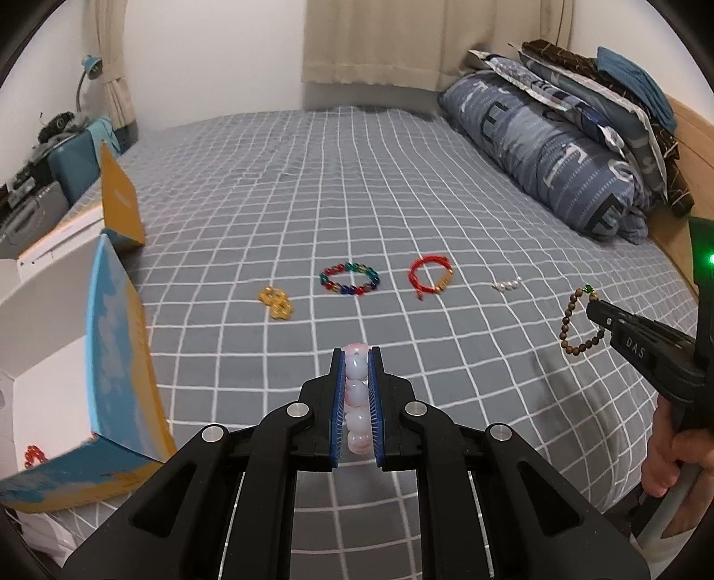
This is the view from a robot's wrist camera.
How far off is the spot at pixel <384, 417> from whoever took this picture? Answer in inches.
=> 3.0
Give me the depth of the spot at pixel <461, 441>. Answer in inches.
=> 2.4
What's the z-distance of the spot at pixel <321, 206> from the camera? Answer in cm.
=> 48.1
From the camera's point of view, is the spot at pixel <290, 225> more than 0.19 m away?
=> Yes.
